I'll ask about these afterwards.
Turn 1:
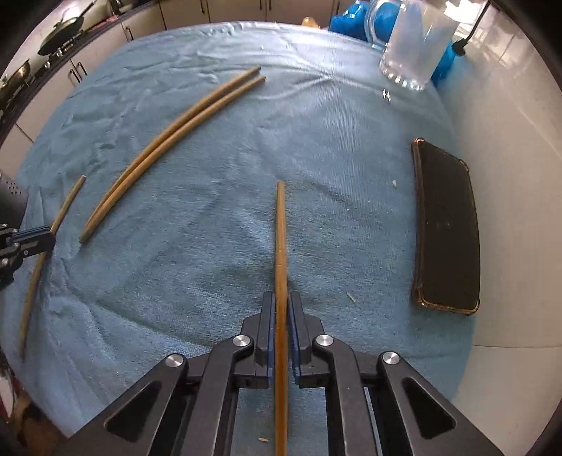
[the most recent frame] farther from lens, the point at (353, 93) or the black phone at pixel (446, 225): The point at (353, 93)
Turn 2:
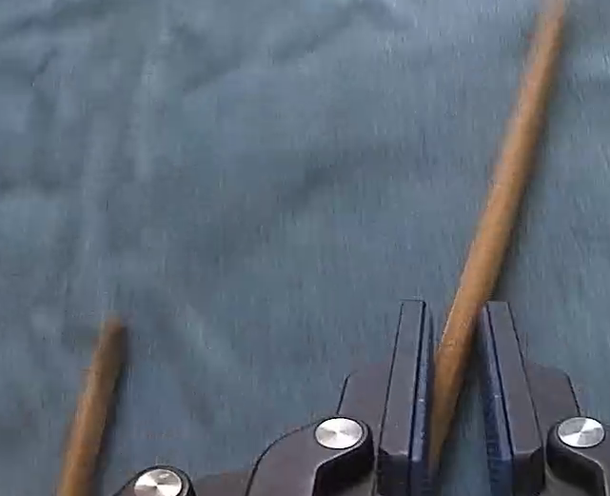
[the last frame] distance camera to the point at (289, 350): 148 millimetres
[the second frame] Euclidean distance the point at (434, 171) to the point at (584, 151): 40 millimetres
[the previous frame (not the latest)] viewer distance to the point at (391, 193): 151 millimetres
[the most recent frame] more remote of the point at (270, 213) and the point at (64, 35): The point at (64, 35)
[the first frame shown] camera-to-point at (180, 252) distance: 131 millimetres
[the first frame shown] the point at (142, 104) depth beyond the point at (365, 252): 35 millimetres
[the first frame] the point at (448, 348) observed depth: 118 millimetres
